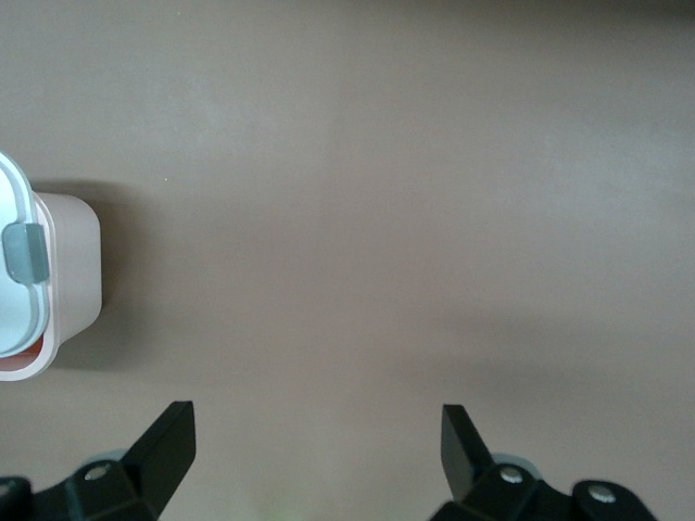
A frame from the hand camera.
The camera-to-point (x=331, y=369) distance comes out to 62.1 cm.
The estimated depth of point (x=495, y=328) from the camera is 60.8 cm.
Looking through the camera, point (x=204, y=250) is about 59.8 cm away.
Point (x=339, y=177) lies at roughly 58.0 cm from the camera.
